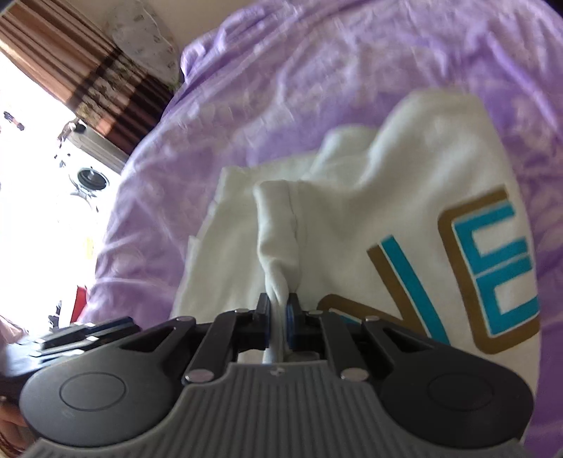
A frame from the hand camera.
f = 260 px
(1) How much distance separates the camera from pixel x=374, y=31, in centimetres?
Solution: 27.0 cm
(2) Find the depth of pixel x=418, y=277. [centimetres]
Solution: 12.5 cm
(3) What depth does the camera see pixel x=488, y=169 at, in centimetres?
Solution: 12.2 cm
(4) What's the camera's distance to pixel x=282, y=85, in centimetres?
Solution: 30.9 cm
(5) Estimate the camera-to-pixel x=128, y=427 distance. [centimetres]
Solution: 3.6 cm
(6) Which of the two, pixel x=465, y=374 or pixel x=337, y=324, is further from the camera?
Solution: Pixel x=337, y=324
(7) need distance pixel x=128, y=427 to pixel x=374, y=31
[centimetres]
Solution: 43.8 cm
